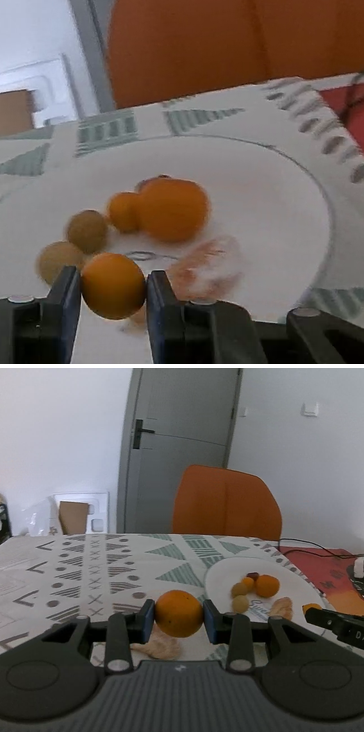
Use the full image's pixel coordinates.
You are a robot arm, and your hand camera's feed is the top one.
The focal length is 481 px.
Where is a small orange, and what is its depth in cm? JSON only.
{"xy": [111, 285], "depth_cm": 12.8}
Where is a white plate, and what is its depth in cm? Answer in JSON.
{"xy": [284, 203], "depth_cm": 25.1}
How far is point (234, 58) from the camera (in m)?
0.71
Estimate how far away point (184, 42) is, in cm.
68.8
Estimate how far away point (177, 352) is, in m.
0.09
